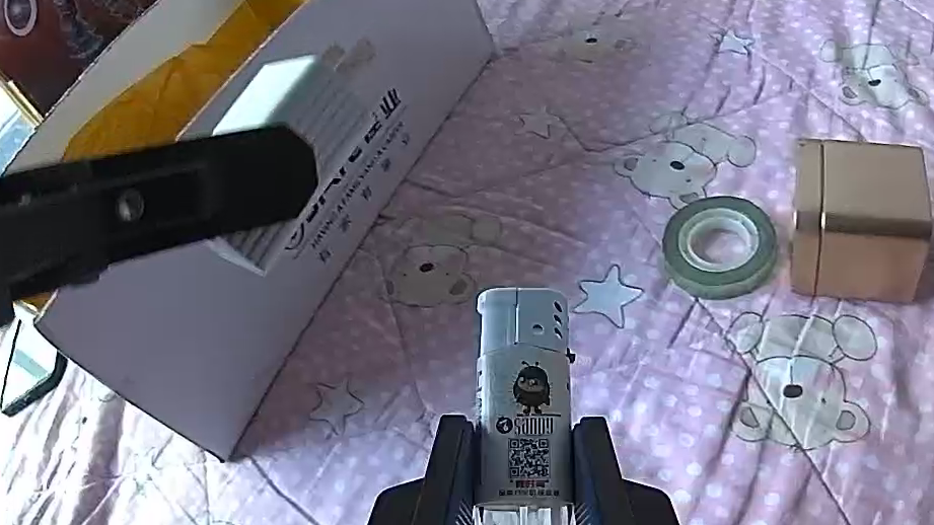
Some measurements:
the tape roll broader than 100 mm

No

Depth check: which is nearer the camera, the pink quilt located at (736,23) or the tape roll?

The tape roll

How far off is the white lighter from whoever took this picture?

128 mm

